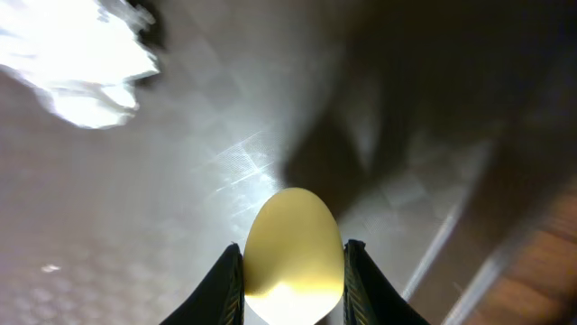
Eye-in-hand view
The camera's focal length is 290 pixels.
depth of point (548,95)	8.2 cm
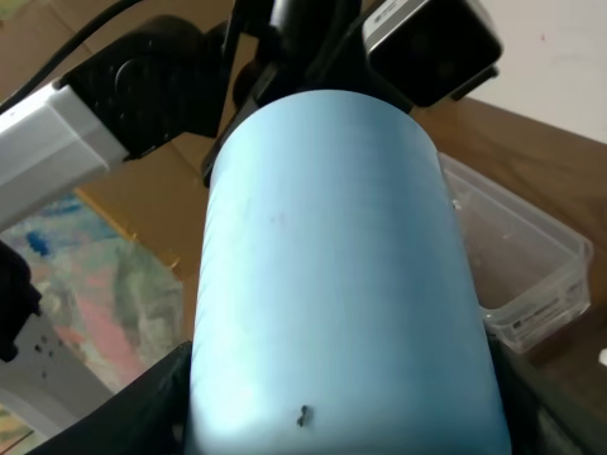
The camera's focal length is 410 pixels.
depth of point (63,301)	104.6 cm
